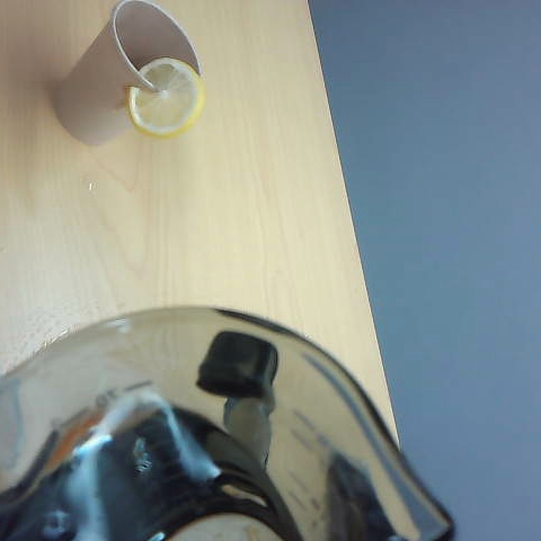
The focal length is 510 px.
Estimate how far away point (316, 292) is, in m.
0.586
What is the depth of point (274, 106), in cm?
64.3
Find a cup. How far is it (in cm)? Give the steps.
Pixel: (141, 34)
Edges: (57, 116), (177, 23)
Size in pixels = sqrt((177 - 57)^2 + (116 - 23)^2) = 152 px
Real size ≈ 11.1 cm
Distance = focal length * real size / size in pixels = 510 * 11.1 / 152 = 37.2 cm
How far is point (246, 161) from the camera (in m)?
0.560
